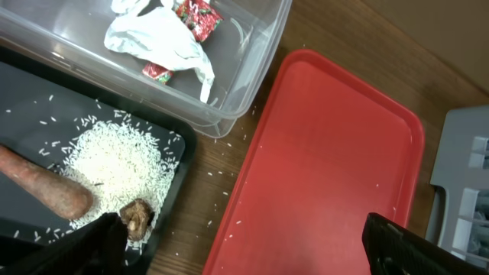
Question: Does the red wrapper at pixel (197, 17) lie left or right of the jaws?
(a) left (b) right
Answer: (a)

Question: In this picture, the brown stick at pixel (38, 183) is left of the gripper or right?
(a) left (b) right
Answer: (a)

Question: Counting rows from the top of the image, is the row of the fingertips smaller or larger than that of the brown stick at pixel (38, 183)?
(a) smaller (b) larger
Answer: (b)

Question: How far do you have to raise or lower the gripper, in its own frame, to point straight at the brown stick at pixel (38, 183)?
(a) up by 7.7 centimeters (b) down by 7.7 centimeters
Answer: (b)

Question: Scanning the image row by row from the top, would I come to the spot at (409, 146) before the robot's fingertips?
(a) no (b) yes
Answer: (b)

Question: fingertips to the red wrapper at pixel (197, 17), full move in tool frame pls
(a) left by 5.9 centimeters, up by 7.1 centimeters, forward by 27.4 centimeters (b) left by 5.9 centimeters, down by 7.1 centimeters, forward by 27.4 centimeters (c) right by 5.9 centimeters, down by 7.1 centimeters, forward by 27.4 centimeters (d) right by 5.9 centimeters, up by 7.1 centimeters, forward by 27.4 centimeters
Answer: (a)

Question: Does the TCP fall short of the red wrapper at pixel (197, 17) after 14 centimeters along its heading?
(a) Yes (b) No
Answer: (a)

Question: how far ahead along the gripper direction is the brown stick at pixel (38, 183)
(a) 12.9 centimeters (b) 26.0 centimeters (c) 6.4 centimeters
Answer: (a)

